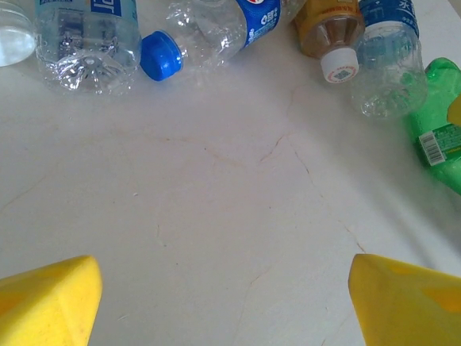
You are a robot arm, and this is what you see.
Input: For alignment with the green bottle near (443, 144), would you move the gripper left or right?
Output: right
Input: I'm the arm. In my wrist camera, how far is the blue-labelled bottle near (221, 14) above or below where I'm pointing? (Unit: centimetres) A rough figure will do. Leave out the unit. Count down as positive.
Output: -7
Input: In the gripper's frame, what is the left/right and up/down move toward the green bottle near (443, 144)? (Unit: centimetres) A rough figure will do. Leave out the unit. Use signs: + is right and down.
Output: 21, 4
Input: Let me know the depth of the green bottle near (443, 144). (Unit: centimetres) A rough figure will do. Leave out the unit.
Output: 29
